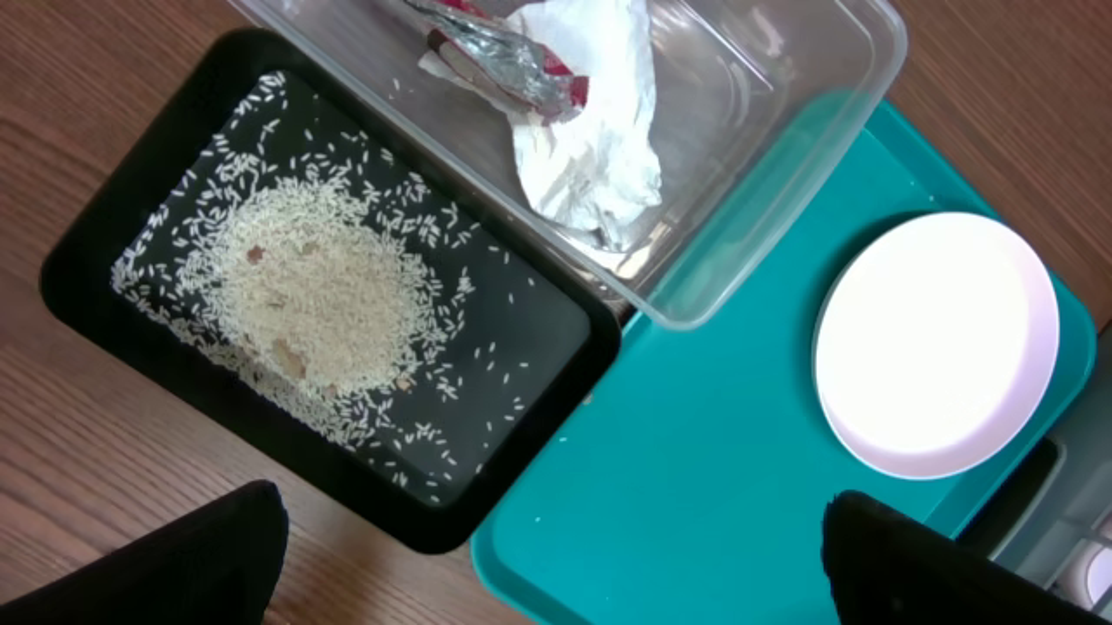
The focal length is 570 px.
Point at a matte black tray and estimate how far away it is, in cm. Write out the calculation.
Position in the image: (252, 52)
Edge pixels: (133, 149), (531, 458)
Size in pixels = √((531 − 133)² + (458 − 149)²) = 504 px
Physical size ≈ 29.6 cm
Depth = focal length × physical size ÷ size in pixels = 570 × 29.6 ÷ 504 = 33.5 cm
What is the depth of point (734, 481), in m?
0.399
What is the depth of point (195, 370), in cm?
33.8
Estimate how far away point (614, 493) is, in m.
0.388
